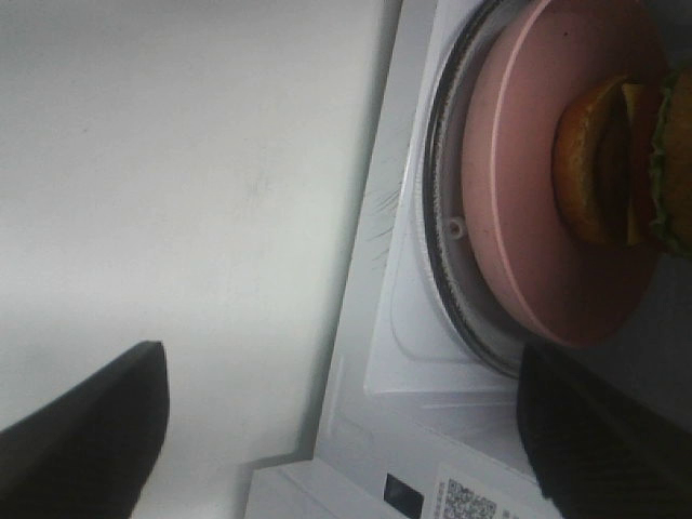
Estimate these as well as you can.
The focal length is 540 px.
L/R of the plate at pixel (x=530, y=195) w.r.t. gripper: right
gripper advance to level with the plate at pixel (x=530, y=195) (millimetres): 204
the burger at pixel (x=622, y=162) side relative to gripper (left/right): right
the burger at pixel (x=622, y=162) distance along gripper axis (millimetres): 200
